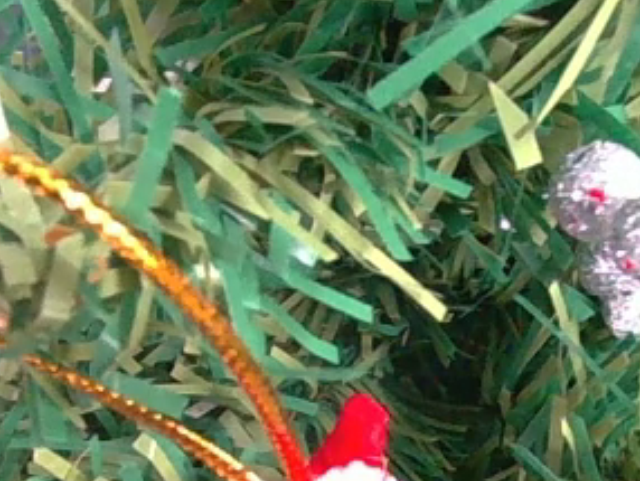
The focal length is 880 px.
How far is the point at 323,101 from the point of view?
7.2 centimetres

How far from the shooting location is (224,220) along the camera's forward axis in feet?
0.218

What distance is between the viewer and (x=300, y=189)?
70 mm

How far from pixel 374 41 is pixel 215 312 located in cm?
2.9

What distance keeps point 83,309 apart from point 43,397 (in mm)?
36

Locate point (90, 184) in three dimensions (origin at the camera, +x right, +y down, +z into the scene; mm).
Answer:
(-16, -4, 61)

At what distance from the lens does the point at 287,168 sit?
7.1 centimetres

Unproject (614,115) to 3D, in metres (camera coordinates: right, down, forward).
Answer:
(0.024, -0.010, 0.075)

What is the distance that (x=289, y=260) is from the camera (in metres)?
0.072

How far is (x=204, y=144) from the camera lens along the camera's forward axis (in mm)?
64

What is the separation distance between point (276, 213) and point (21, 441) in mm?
45

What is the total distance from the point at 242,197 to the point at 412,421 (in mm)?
70

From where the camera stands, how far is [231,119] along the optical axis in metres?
0.071

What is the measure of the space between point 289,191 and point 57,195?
1.9 cm

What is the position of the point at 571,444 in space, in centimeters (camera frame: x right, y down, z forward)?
(2.6, 2.1, 8.8)

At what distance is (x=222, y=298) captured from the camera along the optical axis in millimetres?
64

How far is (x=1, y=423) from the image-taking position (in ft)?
0.303
